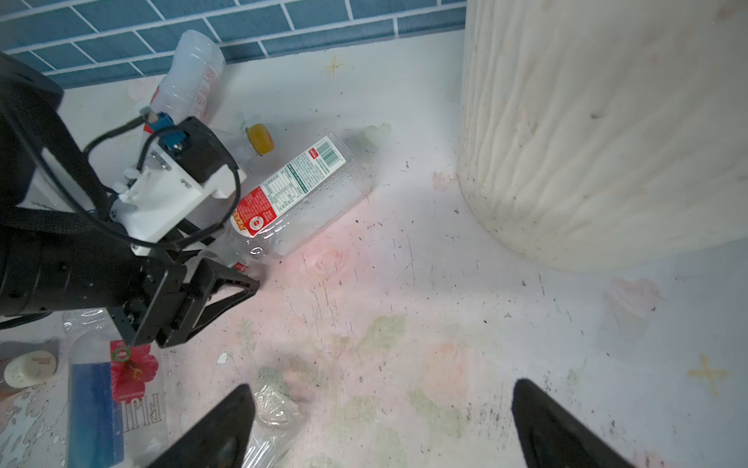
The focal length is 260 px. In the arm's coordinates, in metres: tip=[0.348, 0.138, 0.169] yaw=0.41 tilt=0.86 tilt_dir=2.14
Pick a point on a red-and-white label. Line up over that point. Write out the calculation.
Red-and-white label: at (299, 194)
Going straight down, the gripper lands at: (411, 370)
Gap right in the image ≈ -0.095 m
Gap up in the image ≈ 0.144 m
Image right, in the arm's axes = (cos(yaw), sin(yaw)) = (cos(0.41), sin(0.41)) = (0.917, 0.399)
Image up, in the arm's axes = (-sin(yaw), cos(yaw)) = (-0.399, 0.917)
Move = gap right × image right + gap up × image up = -0.095 × (0.917, 0.399) + 0.144 × (-0.399, 0.917) = (-0.145, 0.094) m
Goal = tip + move = (0.348, 0.138) + (-0.145, 0.094) = (0.203, 0.232) m
Distance to move = √((-0.145)² + 0.094²) = 0.173 m
Lined up before the move (within 0.02 m)? 0.173 ≥ 0.02, so no
